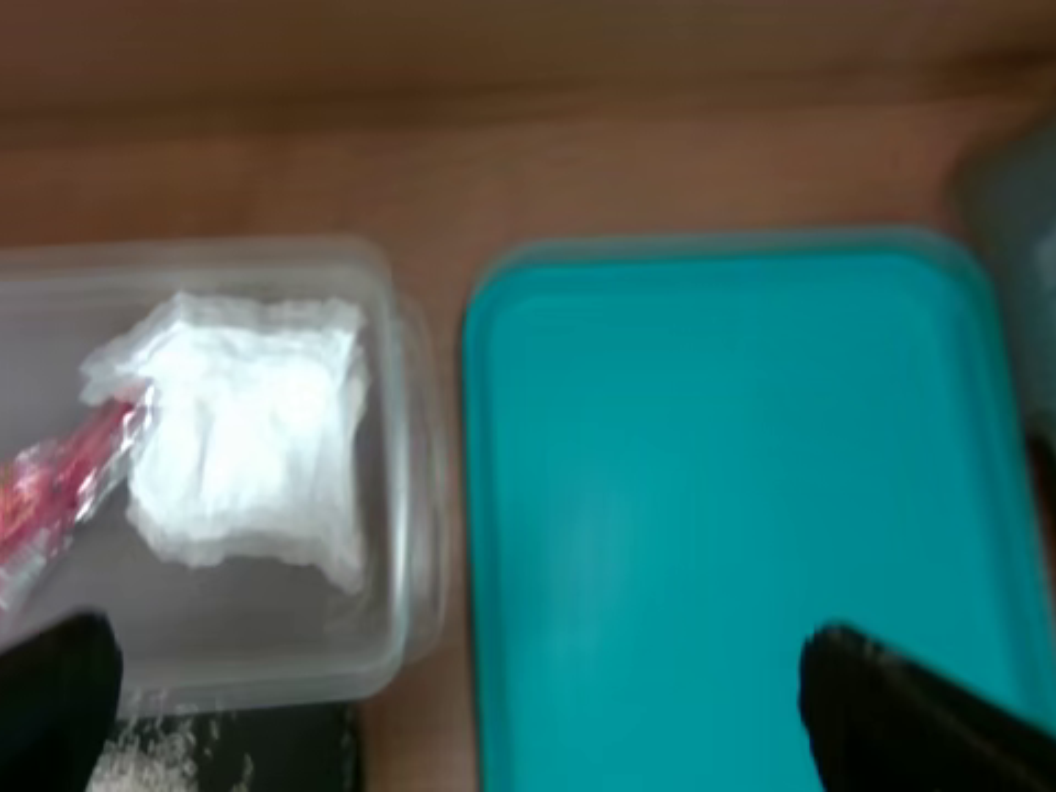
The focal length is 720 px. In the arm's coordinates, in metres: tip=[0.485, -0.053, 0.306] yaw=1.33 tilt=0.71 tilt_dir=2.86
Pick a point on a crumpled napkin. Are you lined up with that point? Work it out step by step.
Crumpled napkin: at (256, 430)
Spot straight below the gripper: (441, 598)
Error right in the picture ≈ -0.095 m
Error up in the picture ≈ 0.083 m
Picture right, in the arm's axes = (cos(yaw), sin(yaw)) = (cos(1.33), sin(1.33)) = (0.238, 0.971)
Picture up, in the arm's axes = (-sin(yaw), cos(yaw)) = (-0.971, 0.238)
Move = error right × picture right + error up × picture up = -0.095 × (0.238, 0.971) + 0.083 × (-0.971, 0.238) = (-0.103, -0.072) m
Goal = tip + move = (0.485, -0.053) + (-0.103, -0.072) = (0.382, -0.125) m
Length of the move = √((-0.103)² + (-0.072)²) = 0.126 m
Lined up (within 0.02 m)? 0.126 ≥ 0.02, so no
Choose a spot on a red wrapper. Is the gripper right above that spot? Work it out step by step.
Red wrapper: at (12, 502)
Spot straight below the gripper: (441, 598)
Error right in the picture ≈ -0.216 m
Error up in the picture ≈ 0.045 m
Picture right, in the arm's axes = (cos(yaw), sin(yaw)) = (cos(1.33), sin(1.33)) = (0.238, 0.971)
Picture up, in the arm's axes = (-sin(yaw), cos(yaw)) = (-0.971, 0.238)
Move = error right × picture right + error up × picture up = -0.216 × (0.238, 0.971) + 0.045 × (-0.971, 0.238) = (-0.095, -0.199) m
Goal = tip + move = (0.485, -0.053) + (-0.095, -0.199) = (0.390, -0.252) m
Length of the move = √((-0.095)² + (-0.199)²) = 0.221 m
Lined up (within 0.02 m)? 0.221 ≥ 0.02, so no
